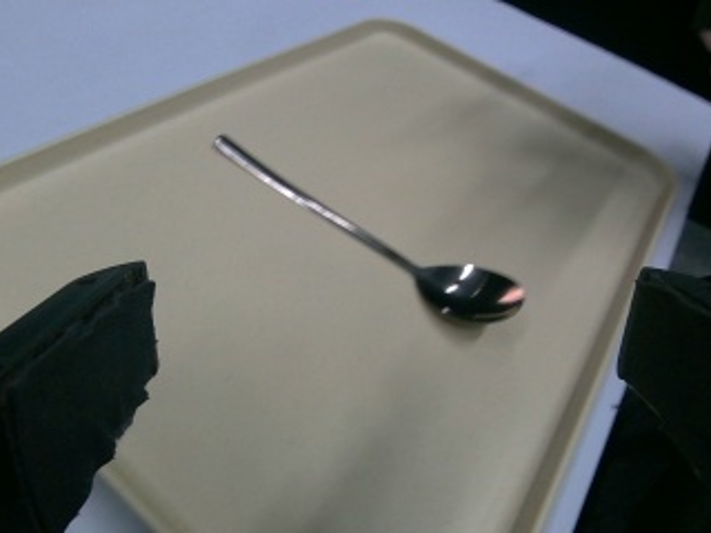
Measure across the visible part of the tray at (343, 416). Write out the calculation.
True size: about 28.1 cm
Edge pixels: (5, 162), (587, 405)
Size in pixels = sqrt((587 - 5)^2 + (405 - 162)^2) = 631 px
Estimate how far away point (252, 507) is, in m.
0.158
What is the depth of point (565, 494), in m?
0.182
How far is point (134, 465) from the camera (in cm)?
15.9
